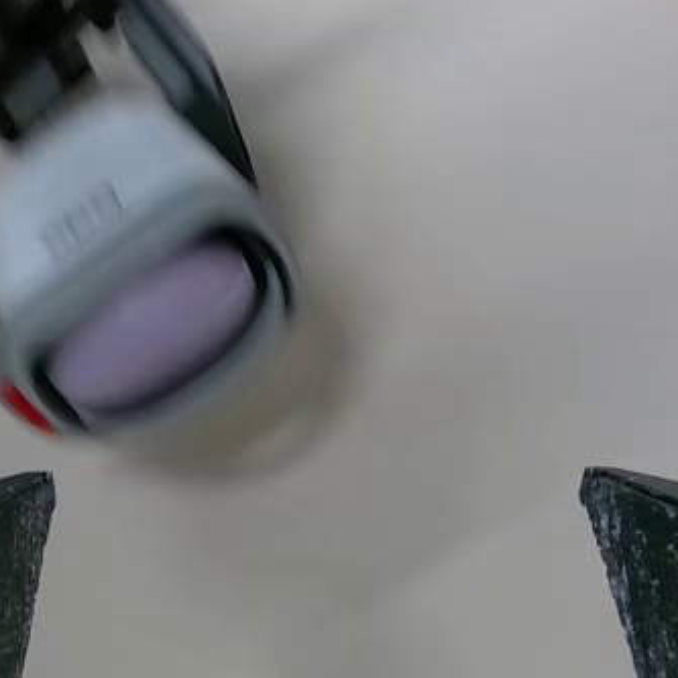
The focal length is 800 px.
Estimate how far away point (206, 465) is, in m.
0.201
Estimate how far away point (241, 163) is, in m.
0.203
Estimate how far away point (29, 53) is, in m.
0.201
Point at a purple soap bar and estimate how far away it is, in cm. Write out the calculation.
Pixel: (157, 334)
Edge pixels: (68, 398), (249, 269)
Span in pixels = sqrt((249 - 68)^2 + (398 - 269)^2) = 222 px
Real span: about 4.8 cm
Depth = focal length * real span / span in pixels = 800 * 4.8 / 222 = 17.3 cm
